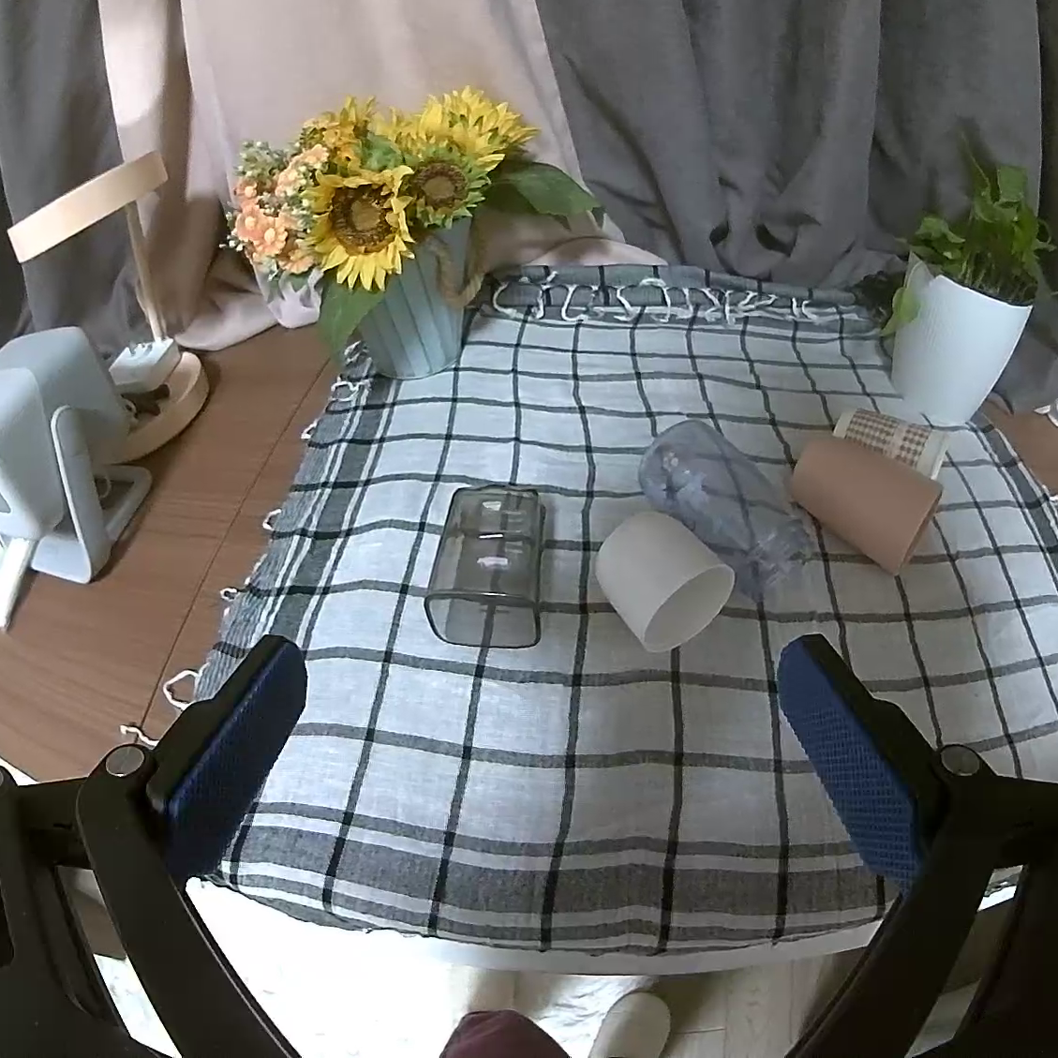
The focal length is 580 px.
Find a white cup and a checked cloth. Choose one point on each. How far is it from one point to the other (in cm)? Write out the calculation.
White cup: pixel (663, 592), depth ≈ 30.4 cm
Checked cloth: pixel (549, 740), depth ≈ 30.4 cm
Offset across the image ≈ 10.7 cm
Depth offset = 30.4 - 30.4 = 0.0 cm
Total distance = √(offset across the image² + depth offset²) = √(10.7² + 0.0²) = 10.7 cm
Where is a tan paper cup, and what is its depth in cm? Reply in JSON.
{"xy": [868, 504], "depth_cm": 35.5}
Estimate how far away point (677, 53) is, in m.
0.42
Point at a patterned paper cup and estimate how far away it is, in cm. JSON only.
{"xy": [891, 431], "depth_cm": 40.0}
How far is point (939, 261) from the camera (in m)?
0.41
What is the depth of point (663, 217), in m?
0.62
